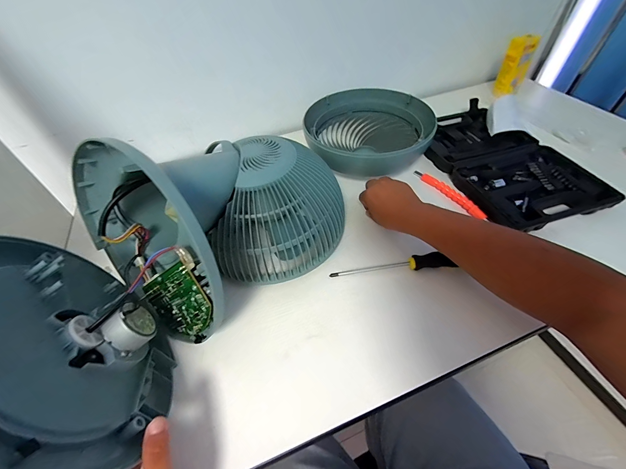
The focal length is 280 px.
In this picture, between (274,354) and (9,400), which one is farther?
(274,354)

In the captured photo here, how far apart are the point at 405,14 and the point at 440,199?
933 mm

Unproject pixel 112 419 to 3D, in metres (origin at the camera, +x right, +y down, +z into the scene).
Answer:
(-0.171, 0.158, 0.238)

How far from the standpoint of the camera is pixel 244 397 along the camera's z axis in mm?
329

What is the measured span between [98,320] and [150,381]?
83mm

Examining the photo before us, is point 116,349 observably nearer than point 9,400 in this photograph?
No

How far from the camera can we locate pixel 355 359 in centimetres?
36.2

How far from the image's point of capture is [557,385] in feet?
2.64

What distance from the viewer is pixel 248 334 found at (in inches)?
14.93

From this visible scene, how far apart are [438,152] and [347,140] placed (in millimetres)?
196

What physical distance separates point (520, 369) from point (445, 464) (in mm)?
614

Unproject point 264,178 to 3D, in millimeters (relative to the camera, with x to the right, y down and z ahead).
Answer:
(-63, -72, 360)

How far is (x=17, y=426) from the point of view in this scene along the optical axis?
0.18 m

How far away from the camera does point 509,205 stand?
0.48 m

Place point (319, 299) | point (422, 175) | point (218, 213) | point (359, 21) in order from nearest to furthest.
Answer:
1. point (218, 213)
2. point (319, 299)
3. point (422, 175)
4. point (359, 21)

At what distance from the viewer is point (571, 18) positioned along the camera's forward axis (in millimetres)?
838

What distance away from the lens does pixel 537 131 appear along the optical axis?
26.42 inches

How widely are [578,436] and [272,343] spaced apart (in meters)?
0.97

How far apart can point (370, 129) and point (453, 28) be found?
26.63 inches

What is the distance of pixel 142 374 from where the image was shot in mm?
295

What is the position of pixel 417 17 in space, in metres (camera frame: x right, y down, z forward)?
(0.387, -0.799, 1.032)

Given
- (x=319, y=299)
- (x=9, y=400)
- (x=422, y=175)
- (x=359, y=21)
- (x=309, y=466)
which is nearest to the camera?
(x=9, y=400)

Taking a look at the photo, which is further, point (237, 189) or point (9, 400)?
point (237, 189)
